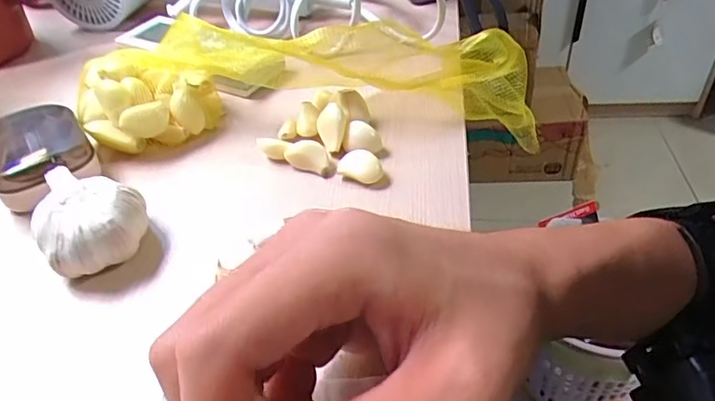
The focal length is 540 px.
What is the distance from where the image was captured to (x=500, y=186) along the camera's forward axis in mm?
1456

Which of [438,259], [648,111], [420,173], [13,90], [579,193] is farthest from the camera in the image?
[648,111]

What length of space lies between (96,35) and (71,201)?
264mm

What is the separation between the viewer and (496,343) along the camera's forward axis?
0.14m

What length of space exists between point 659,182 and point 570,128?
39.7cm

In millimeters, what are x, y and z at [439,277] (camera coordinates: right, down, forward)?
(22, 21, 143)

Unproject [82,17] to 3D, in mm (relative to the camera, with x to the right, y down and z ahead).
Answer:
(-228, -152, 445)

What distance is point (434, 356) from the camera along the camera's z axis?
134 millimetres

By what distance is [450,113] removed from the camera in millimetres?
325

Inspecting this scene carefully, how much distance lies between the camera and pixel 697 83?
5.264 feet

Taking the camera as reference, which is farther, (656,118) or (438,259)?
(656,118)

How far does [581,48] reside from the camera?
157.0 centimetres

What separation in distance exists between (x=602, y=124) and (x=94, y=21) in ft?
4.83

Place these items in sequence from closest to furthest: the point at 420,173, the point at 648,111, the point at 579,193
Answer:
the point at 420,173 → the point at 579,193 → the point at 648,111

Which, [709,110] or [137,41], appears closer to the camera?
[137,41]

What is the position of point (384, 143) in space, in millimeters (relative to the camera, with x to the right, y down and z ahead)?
(15, -32, 303)

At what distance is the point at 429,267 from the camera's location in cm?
14.3

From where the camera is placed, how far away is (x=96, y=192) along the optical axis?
0.24 meters

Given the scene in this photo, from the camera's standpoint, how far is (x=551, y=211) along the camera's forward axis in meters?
1.49

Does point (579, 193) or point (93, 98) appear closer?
point (93, 98)

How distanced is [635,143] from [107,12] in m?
1.54

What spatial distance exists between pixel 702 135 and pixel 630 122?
0.704ft

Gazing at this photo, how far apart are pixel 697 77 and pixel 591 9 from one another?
0.39 metres
